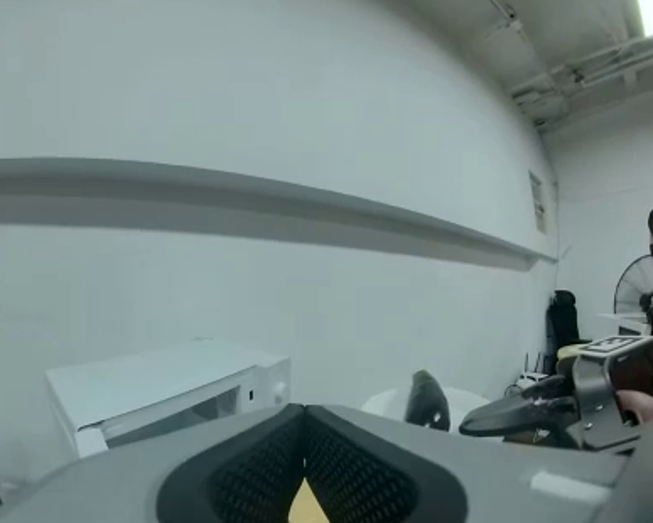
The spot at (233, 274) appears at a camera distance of 81.4 cm.
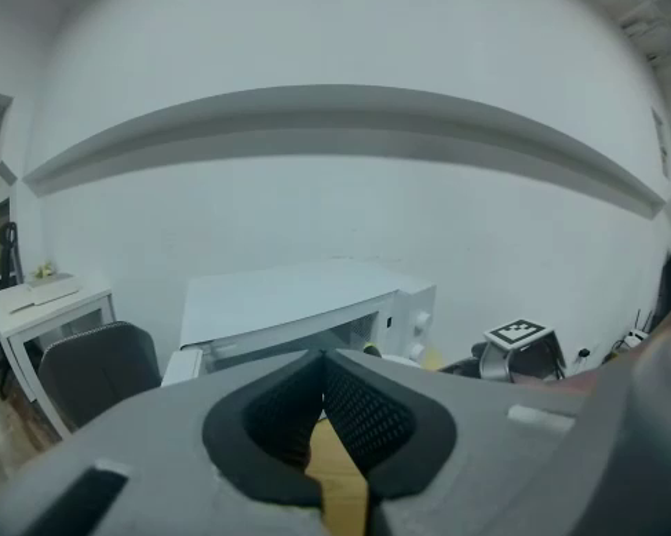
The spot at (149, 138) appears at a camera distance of 57.3 cm.
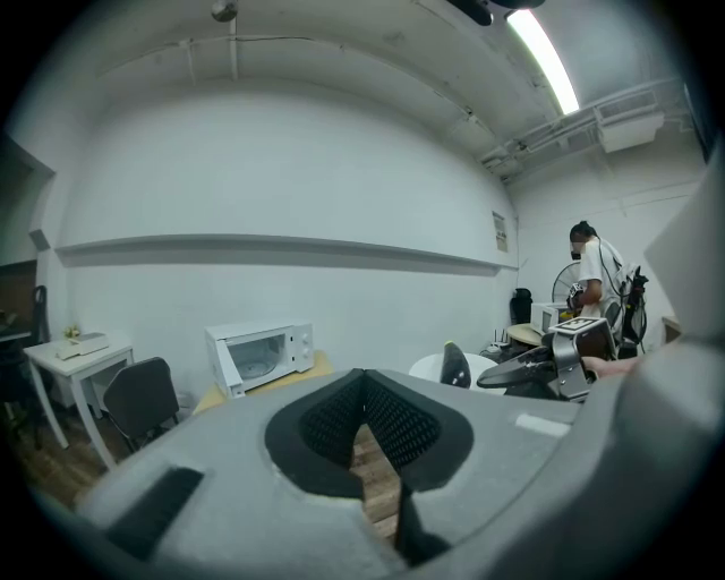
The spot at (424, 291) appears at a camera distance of 158.2 cm.
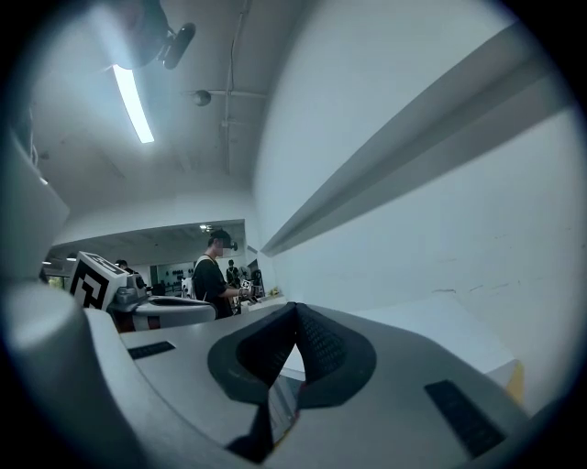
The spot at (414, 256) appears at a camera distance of 39.5 cm.
